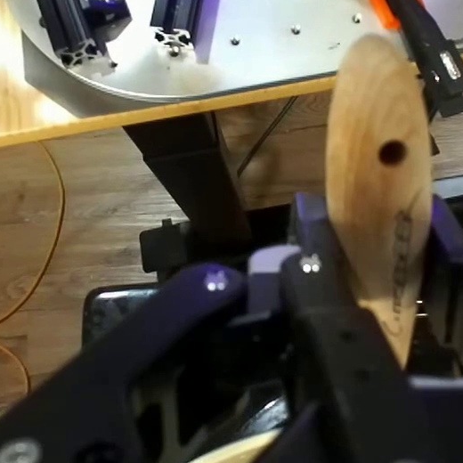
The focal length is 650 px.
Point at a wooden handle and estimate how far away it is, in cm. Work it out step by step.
Location: (379, 194)
Edges: (327, 202), (431, 199)
Apparent span = √((431 - 327)² + (202 - 199)²) = 104 px
True span ≈ 2.3 cm
Depth = focal length × true span / apparent span = 650 × 2.3 / 104 = 14.4 cm
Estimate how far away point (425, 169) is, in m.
0.142
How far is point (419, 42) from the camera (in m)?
0.387
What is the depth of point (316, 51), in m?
0.417
